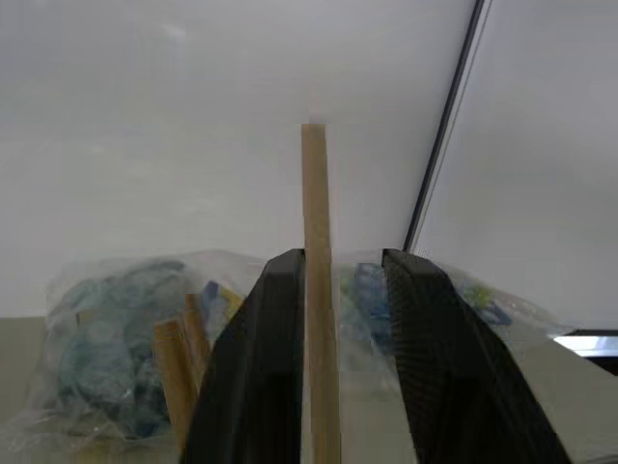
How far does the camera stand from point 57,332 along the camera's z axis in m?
0.343

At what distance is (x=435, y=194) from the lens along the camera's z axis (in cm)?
92.1

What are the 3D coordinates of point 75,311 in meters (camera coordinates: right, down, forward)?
(-0.219, 0.073, 0.358)

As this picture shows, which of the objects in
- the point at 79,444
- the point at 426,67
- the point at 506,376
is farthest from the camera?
the point at 426,67

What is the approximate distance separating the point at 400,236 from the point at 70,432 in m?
0.809

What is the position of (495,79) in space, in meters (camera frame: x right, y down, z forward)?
(0.395, -0.326, 0.795)

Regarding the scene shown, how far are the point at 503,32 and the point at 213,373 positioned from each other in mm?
914

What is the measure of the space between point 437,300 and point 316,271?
1.46 inches

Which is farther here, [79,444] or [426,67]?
[426,67]

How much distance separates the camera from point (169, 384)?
11.9 cm

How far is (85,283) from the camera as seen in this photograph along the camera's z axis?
39.6 cm

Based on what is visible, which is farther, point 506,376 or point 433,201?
point 433,201

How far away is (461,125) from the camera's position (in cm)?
83.5

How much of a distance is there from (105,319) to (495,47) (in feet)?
2.768

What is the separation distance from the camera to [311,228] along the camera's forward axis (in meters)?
0.107

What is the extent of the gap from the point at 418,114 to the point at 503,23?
23.6 cm

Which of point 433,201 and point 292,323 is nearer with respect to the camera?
point 292,323

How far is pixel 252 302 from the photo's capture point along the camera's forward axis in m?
0.074

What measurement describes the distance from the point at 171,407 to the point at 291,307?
77 mm

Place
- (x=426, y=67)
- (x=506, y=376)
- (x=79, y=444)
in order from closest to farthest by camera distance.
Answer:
1. (x=506, y=376)
2. (x=79, y=444)
3. (x=426, y=67)

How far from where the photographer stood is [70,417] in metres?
0.299

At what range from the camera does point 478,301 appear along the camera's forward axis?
0.551 meters

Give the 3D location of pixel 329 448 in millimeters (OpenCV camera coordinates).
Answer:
(6, 55, 97)
